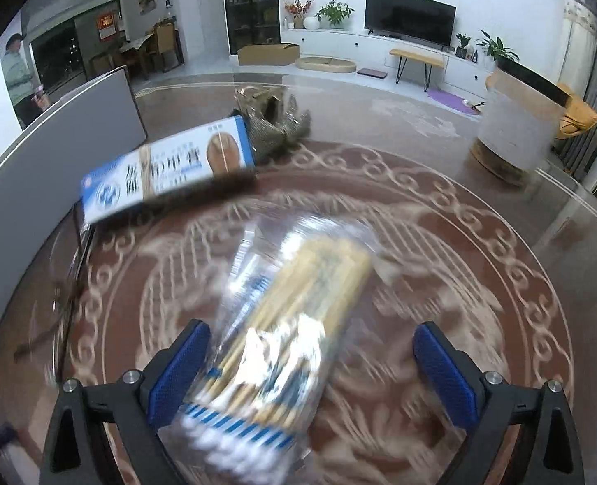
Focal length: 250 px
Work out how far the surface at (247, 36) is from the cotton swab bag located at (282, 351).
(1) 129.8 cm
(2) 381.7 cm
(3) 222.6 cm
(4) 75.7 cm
(2)
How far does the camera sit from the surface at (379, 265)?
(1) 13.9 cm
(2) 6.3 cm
(1)
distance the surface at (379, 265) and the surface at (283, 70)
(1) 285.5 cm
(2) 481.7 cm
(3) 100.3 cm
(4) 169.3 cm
(1)
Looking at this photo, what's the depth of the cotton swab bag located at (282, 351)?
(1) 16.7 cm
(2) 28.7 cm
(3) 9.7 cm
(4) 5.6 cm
(3)
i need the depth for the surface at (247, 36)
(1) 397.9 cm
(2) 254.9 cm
(2)
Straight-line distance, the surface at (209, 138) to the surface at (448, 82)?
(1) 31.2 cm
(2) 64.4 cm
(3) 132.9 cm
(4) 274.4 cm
(4)
